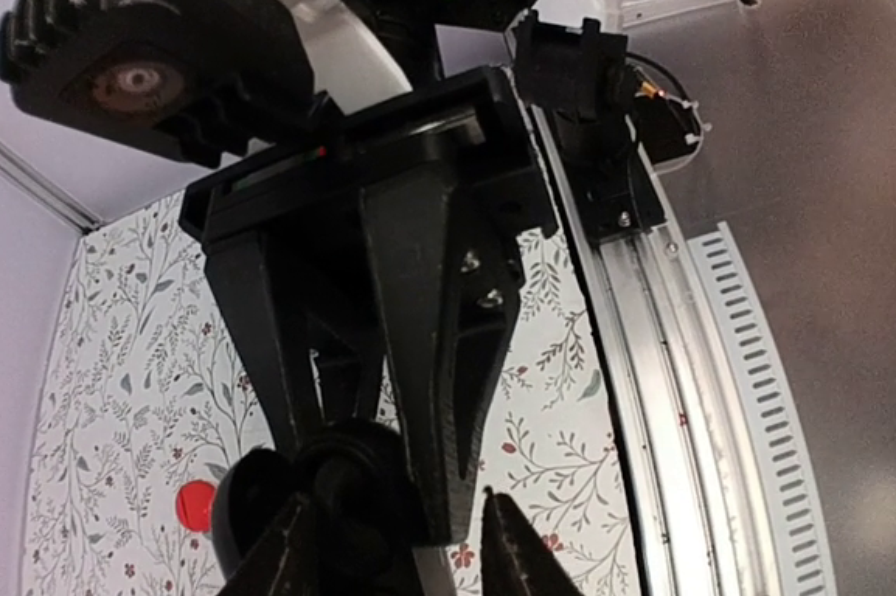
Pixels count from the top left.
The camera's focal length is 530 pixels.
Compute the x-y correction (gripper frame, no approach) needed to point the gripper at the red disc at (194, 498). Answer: left 19.1cm, down 30.9cm
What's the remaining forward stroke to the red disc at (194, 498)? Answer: around 22.5cm
